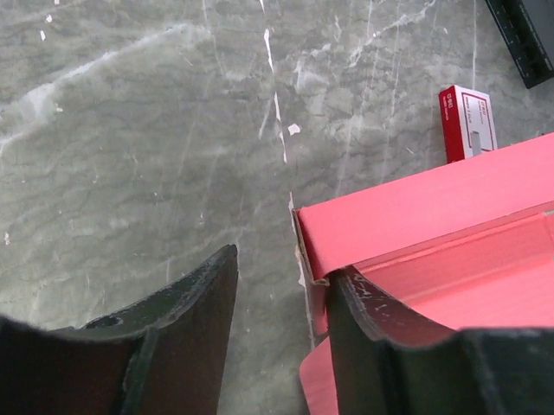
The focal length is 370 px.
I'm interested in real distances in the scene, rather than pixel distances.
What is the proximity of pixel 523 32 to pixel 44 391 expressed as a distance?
0.399 m

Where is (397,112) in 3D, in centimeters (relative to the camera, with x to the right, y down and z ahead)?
(8.2, -6.4, 25.0)

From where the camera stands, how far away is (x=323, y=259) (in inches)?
4.49

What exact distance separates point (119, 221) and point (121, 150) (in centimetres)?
3.3

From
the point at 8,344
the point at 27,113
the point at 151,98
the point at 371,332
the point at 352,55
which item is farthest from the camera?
the point at 352,55

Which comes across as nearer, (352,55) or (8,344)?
(8,344)

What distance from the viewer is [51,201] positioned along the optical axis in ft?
0.515

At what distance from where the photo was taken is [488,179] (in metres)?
0.116

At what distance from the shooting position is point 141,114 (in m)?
0.180

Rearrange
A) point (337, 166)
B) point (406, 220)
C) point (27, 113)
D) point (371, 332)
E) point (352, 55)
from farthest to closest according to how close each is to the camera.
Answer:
point (352, 55)
point (337, 166)
point (27, 113)
point (406, 220)
point (371, 332)

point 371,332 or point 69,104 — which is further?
point 69,104

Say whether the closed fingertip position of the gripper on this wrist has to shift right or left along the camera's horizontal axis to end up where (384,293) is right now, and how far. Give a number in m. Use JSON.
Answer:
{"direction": "right", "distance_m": 0.026}

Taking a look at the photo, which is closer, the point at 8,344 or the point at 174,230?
the point at 8,344

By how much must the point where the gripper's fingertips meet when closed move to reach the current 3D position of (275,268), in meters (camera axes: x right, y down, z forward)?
(-0.002, 0.012, 0.040)

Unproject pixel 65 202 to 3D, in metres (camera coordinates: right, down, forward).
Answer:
(-0.088, -0.002, 0.159)

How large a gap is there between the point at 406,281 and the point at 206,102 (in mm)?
134

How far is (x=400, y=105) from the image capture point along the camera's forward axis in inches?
9.92

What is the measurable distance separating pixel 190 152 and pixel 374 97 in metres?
0.130

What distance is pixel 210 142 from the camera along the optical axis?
0.191 metres

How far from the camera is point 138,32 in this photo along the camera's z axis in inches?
7.40

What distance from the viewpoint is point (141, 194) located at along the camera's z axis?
6.76 inches

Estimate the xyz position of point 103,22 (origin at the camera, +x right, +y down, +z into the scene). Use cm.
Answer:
(-8.3, -8.8, 18.2)

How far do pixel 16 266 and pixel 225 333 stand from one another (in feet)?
0.291

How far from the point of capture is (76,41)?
17.5cm

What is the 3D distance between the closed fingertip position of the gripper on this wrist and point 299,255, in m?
0.049

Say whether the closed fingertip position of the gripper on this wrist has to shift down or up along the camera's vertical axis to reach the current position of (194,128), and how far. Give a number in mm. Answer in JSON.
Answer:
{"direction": "up", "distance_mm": 58}

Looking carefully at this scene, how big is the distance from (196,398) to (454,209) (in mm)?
91
